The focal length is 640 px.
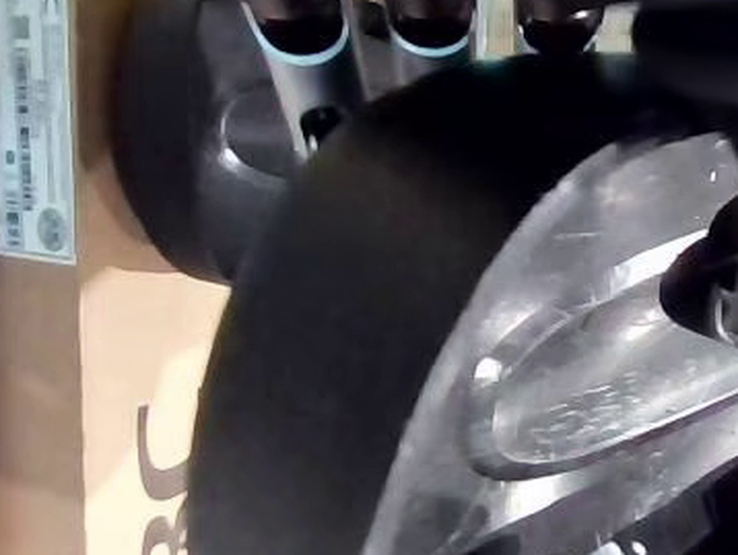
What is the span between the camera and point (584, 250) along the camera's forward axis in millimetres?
125

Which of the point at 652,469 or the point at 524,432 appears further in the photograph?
the point at 652,469

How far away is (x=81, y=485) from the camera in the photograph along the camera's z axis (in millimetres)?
283

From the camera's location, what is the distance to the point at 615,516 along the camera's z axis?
208 mm

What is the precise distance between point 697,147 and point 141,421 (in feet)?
0.838

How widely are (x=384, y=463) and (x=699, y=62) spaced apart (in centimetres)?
7.1

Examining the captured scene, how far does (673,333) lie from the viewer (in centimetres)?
16.2

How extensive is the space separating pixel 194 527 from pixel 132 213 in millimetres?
170

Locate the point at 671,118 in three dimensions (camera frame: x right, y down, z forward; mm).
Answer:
(49, -26, 100)

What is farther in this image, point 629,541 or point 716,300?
point 629,541

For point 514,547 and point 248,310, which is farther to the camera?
point 514,547

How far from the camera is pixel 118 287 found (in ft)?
0.921

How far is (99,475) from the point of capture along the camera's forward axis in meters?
0.287

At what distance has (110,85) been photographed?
266mm

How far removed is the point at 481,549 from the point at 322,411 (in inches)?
4.20

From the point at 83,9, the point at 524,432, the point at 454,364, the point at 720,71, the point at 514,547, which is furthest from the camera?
the point at 83,9

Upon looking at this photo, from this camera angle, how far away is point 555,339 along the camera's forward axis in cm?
14.6

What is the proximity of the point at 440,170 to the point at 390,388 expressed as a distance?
35 mm

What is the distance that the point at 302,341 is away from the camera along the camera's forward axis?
115 mm

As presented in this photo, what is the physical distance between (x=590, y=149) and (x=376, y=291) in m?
0.040

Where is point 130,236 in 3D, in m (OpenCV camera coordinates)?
(-0.091, -0.016, 0.281)

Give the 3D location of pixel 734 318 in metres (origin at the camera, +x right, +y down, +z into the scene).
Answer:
(0.060, 0.007, 0.097)

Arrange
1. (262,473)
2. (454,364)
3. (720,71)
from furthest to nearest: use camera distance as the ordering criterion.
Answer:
1. (262,473)
2. (454,364)
3. (720,71)
